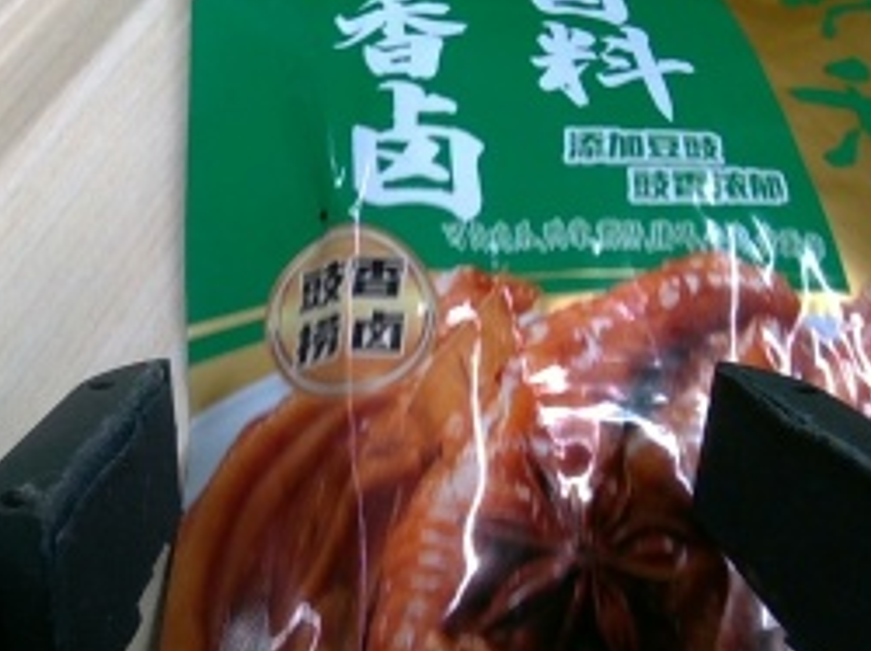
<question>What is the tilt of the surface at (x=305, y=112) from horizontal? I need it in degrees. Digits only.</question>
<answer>21</answer>
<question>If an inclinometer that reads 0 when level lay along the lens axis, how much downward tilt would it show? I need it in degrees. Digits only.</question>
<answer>60</answer>
